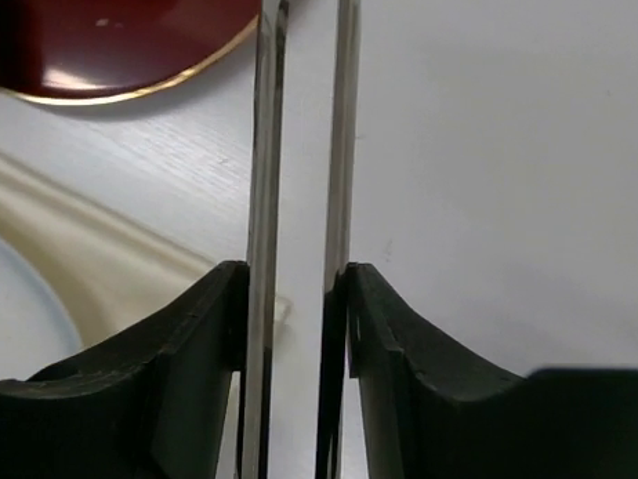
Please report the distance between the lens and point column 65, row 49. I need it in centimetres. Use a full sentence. Point column 65, row 49 is at a depth of 34.3 cm.
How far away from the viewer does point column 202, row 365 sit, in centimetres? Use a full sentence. Point column 202, row 365 appears at a camera distance of 10.3 cm.
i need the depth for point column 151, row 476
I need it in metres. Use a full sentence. The camera is separated from point column 151, row 476 by 0.075 m.
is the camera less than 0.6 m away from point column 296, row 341 Yes.
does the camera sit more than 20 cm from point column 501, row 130 Yes.
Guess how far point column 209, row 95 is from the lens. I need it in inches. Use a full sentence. The camera sees point column 209, row 95 at a depth of 13.5 in.
